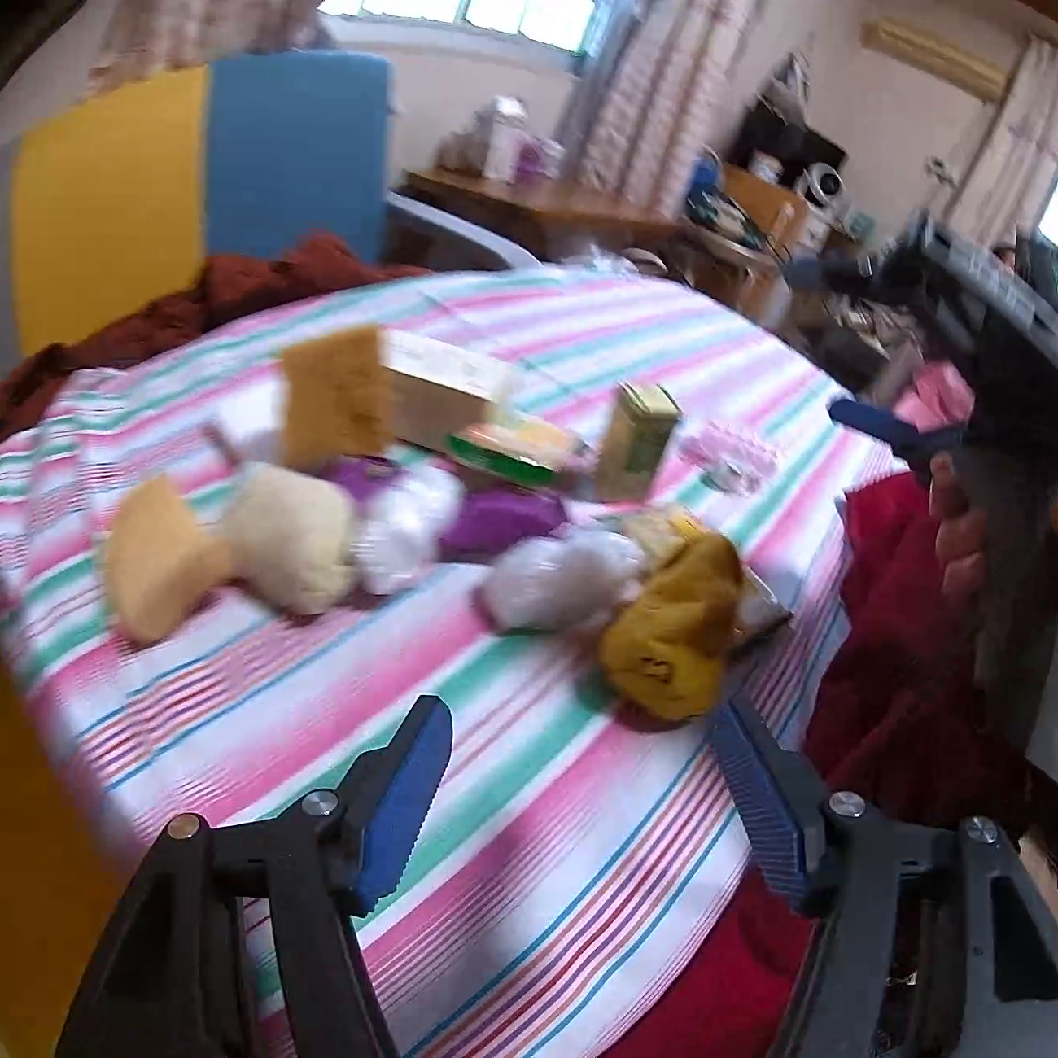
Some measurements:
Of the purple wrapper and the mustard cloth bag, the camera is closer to the mustard cloth bag.
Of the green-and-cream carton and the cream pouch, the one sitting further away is the green-and-cream carton.
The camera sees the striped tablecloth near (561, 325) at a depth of 0.466 m.
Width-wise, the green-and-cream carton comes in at 0.038 m.
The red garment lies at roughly 0.203 m from the camera.
